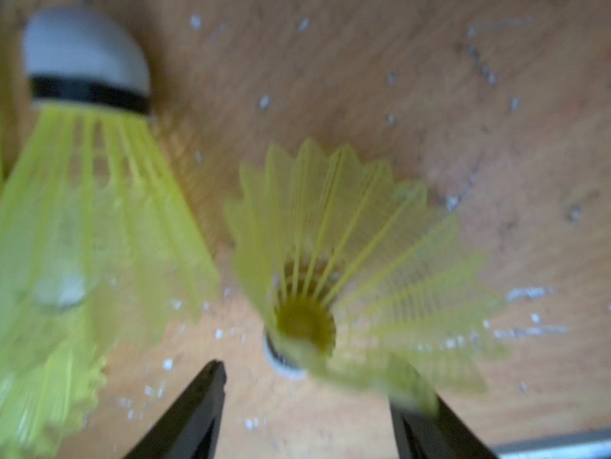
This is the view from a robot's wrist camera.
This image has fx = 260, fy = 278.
> Distance from the spot at pixel column 229, row 276 to the spot at pixel column 255, row 98, in m?
Just about 0.066m.
> Distance from the spot at pixel column 40, row 98 to the spot at pixel column 231, row 419, in m?
Just about 0.173m.
> Distance from the spot at pixel column 514, row 47 to the spot at pixel column 428, row 126, in m?
Just about 0.024m.
> Estimate depth: the spot at pixel column 255, row 98. Use m.
Looks like 0.077m.
> From this vantage point, how far off is the spot at pixel column 356, row 93, in m?
The camera is 0.073m from the spot at pixel column 356, row 93.
> Answer this for the image: the spot at pixel column 229, row 276 closer to the camera than the spot at pixel column 428, row 126?
no
> What distance separates the spot at pixel column 514, row 47 from the camera, in m?
It's about 0.065m away.
> which is deeper the spot at pixel column 40, row 98 or the spot at pixel column 231, row 419
The spot at pixel column 231, row 419, by depth.
